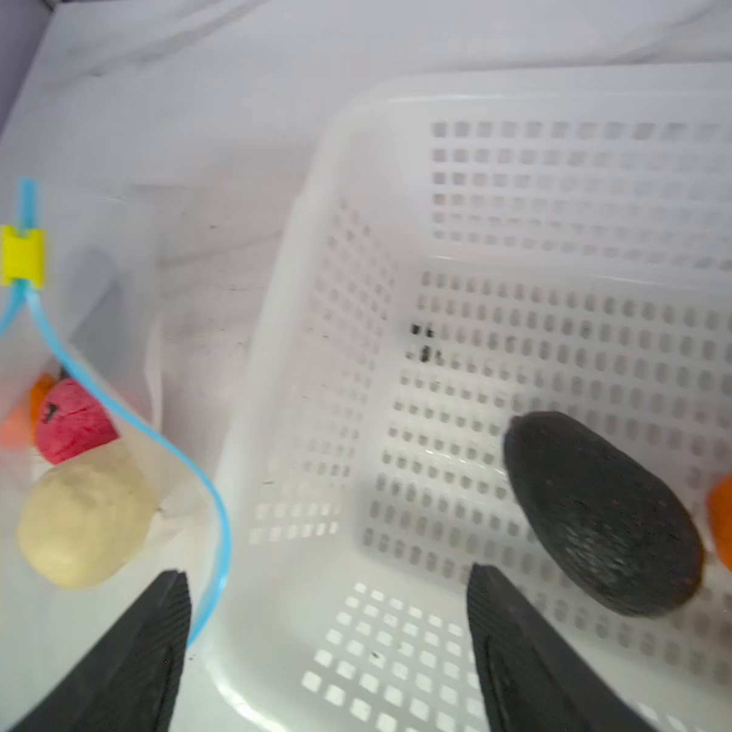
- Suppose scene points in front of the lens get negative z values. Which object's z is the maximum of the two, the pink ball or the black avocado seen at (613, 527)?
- the black avocado
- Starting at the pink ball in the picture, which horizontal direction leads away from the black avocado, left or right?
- left
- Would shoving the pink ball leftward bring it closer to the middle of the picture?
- no
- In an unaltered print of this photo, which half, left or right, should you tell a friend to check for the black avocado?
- right
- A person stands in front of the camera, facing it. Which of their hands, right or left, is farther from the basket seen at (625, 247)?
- right
